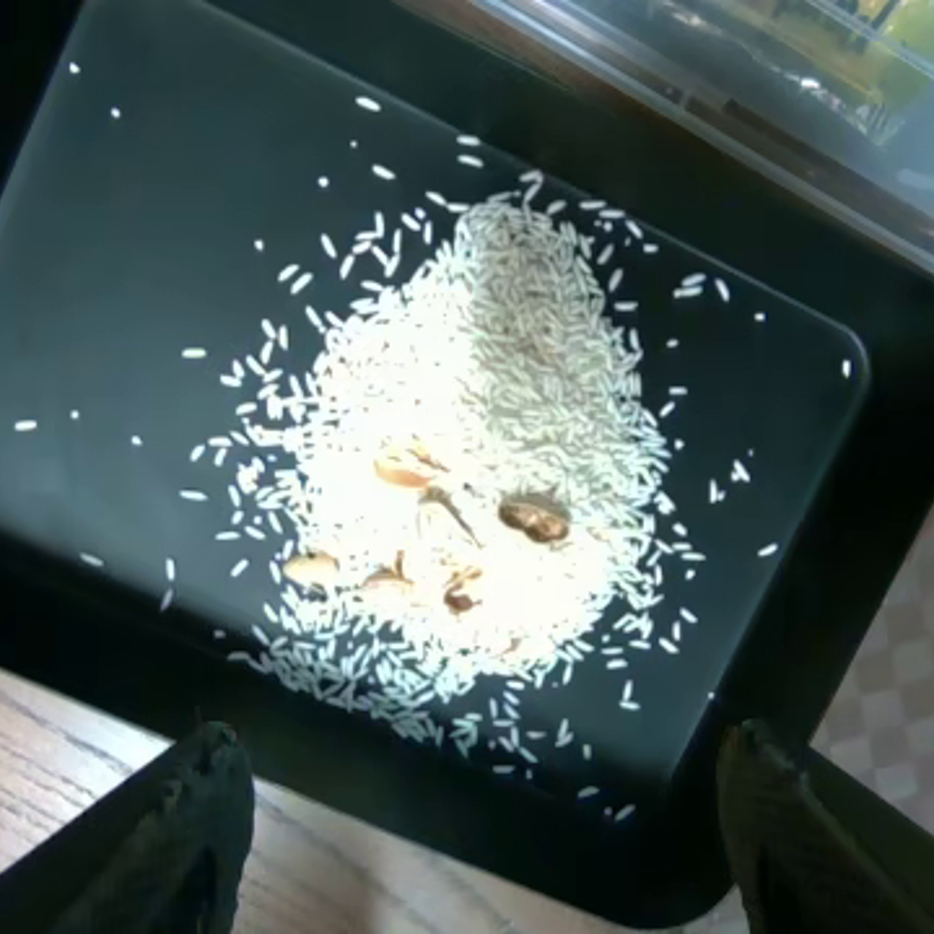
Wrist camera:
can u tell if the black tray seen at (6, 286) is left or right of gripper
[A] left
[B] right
A
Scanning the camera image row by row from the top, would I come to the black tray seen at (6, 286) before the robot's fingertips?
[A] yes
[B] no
A
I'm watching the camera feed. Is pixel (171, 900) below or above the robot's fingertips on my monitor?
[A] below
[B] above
A
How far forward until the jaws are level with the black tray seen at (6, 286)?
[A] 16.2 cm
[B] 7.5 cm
A
